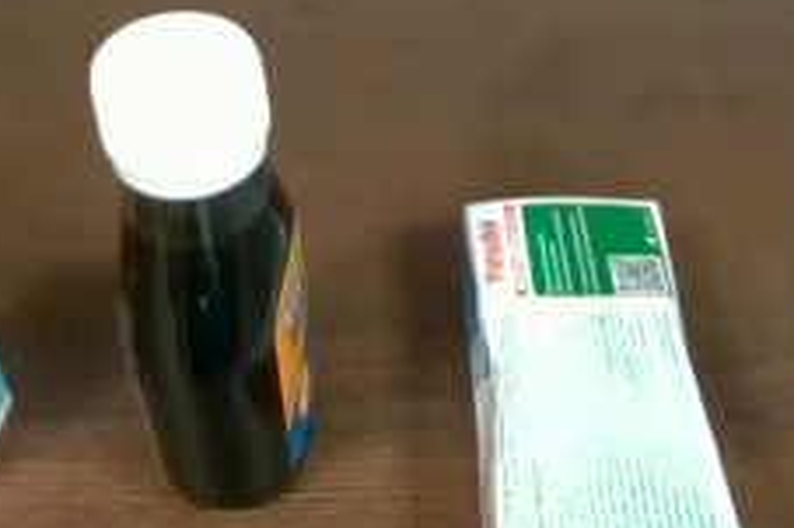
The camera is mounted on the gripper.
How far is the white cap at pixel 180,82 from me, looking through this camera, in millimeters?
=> Its depth is about 196 mm.
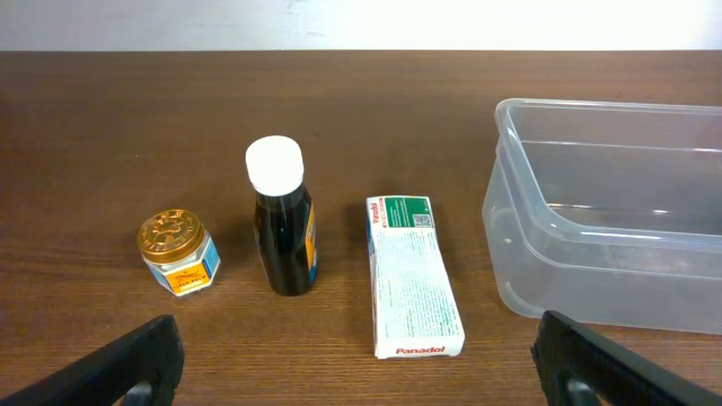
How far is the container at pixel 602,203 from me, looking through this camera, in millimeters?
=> Its depth is about 324 mm.
